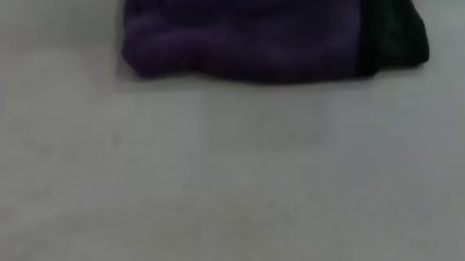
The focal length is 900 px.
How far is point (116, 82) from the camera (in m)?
0.41
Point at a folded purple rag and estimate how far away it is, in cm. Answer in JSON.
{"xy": [271, 11], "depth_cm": 39.9}
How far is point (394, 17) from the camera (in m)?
0.40
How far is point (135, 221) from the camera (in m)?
0.35
